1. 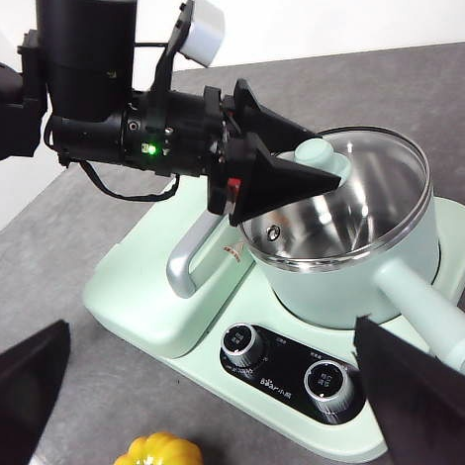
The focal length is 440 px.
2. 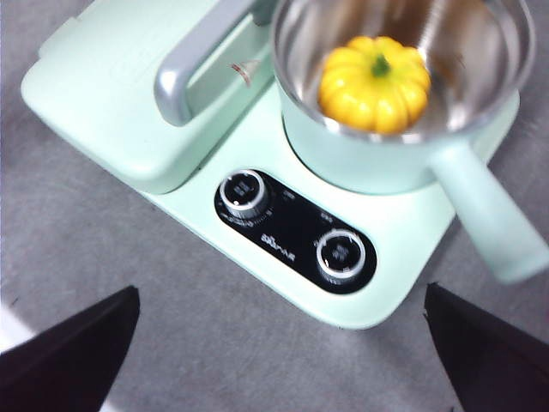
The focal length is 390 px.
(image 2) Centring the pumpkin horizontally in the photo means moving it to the left.
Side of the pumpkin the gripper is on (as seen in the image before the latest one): right
